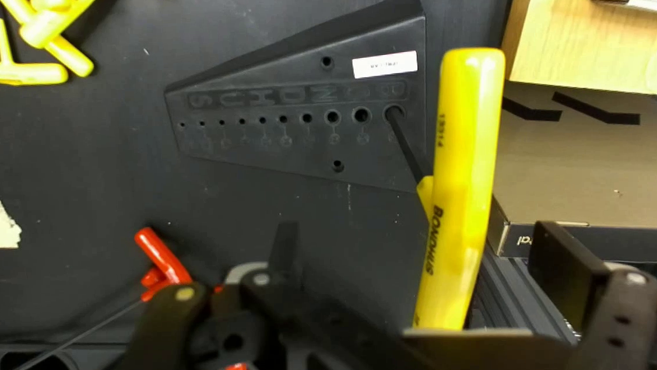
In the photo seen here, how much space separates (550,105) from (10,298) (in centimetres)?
85.7

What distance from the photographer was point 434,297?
157 mm

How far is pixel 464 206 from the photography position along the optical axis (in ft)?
0.459

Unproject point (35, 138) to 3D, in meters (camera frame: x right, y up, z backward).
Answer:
(-0.238, 0.038, -0.351)

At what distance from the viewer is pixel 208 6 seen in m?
0.312

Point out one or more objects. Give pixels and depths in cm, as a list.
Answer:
- black table [102,152]: 35.8 cm
- yellow T-handle hex key [464,170]: 13.7 cm
- black wedge-shaped stand [283,111]: 31.4 cm

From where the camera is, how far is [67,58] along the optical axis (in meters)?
0.313

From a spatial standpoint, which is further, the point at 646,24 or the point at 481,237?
the point at 646,24

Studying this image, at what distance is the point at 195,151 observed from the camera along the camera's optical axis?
34.1 centimetres

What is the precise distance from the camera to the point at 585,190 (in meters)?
0.571

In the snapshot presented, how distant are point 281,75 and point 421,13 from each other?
10.2cm

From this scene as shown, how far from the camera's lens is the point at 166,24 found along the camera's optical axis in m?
0.317

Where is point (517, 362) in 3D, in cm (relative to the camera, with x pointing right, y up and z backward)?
(3.9, -3.6, -8.7)

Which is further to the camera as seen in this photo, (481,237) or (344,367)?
(481,237)

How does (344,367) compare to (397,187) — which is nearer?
(344,367)

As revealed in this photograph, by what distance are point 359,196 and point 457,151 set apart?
0.246m

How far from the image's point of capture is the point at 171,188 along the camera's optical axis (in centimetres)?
37.4

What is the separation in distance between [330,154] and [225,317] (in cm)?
22.2
